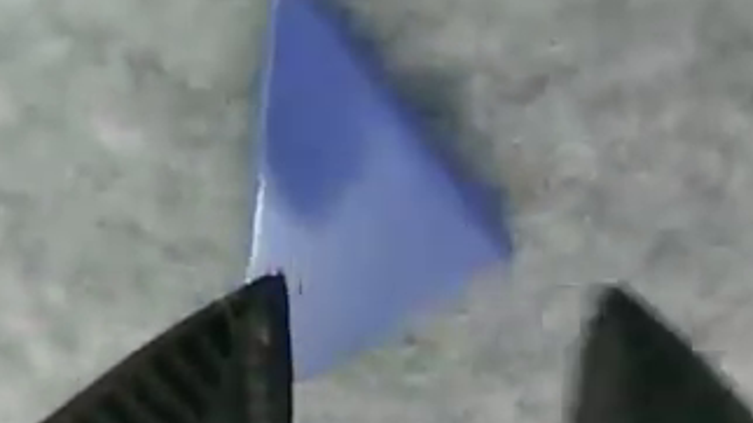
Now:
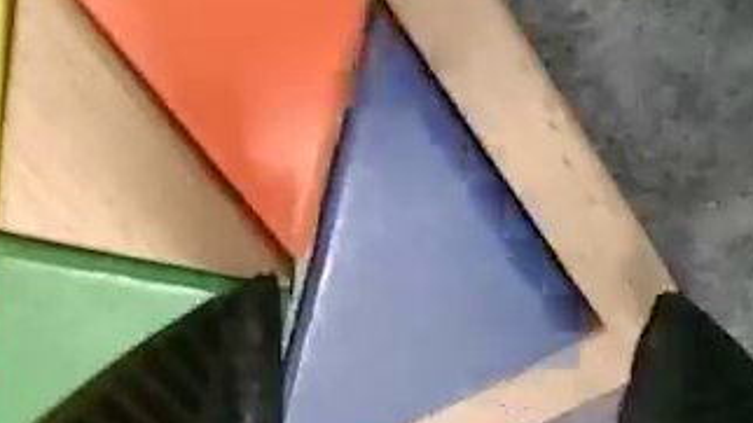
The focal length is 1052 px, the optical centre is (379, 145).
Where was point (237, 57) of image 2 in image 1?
out of view
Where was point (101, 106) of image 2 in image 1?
out of view
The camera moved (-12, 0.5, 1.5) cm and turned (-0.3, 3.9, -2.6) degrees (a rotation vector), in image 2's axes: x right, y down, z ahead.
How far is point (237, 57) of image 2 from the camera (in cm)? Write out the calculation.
In image 1: out of view, so can't triangulate
Depth ≈ 10.9 cm
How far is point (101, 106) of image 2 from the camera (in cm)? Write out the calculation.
In image 1: out of view, so can't triangulate
Depth ≈ 11.2 cm
